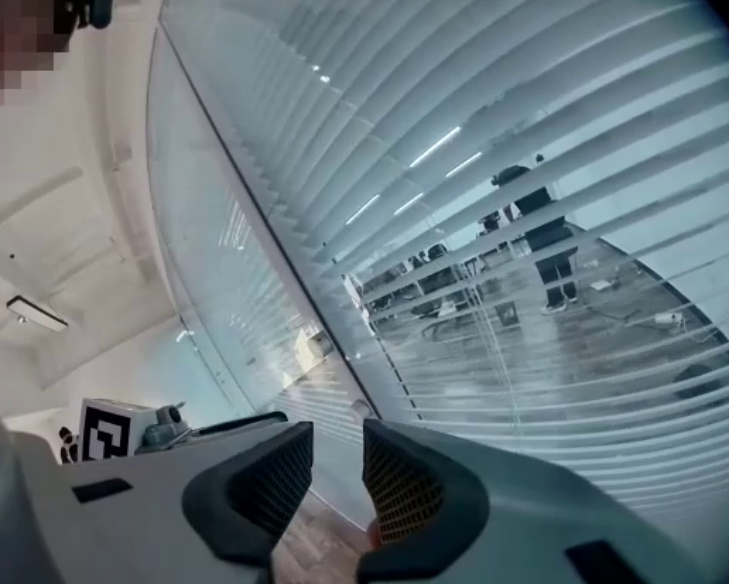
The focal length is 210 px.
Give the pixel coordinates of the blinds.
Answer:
(568,170)

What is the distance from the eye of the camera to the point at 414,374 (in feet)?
0.75

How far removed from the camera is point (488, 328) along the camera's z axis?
16.6 cm

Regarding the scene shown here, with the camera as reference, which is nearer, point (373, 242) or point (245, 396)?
point (373, 242)

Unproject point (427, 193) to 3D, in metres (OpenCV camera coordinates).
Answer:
(0.049, -0.077, 0.160)

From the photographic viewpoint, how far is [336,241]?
0.23m

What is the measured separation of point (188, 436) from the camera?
119 millimetres

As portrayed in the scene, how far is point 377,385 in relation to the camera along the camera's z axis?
261 mm

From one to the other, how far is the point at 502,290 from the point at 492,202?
6.3cm

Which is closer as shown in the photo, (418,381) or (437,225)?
(437,225)

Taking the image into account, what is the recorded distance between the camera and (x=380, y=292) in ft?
0.72

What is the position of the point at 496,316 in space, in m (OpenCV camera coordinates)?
(0.106, 0.017, 0.159)

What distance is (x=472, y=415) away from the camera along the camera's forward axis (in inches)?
7.77

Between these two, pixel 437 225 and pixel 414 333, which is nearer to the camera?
pixel 437 225

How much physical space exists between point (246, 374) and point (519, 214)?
0.97 meters

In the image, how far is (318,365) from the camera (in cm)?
34.5

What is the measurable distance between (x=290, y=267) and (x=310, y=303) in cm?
5.2

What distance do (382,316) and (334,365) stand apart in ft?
0.35
